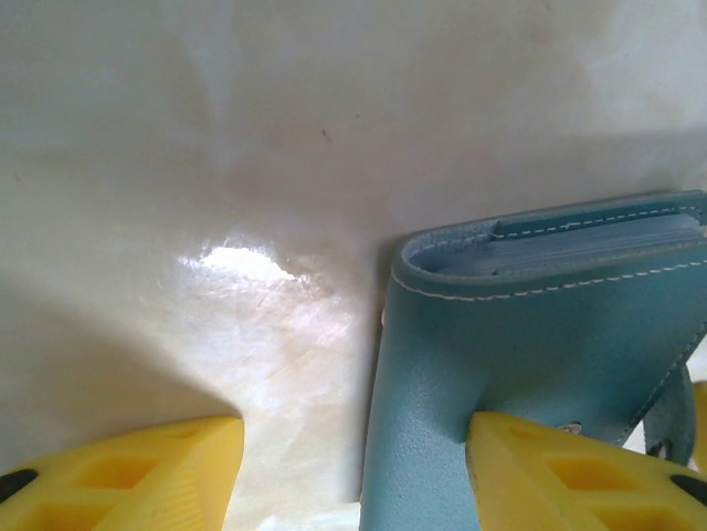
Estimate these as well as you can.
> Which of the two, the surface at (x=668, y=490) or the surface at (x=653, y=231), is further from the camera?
the surface at (x=653, y=231)
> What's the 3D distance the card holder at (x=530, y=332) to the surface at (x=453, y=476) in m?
0.048 m
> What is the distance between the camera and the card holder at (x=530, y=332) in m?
0.074 m
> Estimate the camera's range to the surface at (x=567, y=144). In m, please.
0.078 m
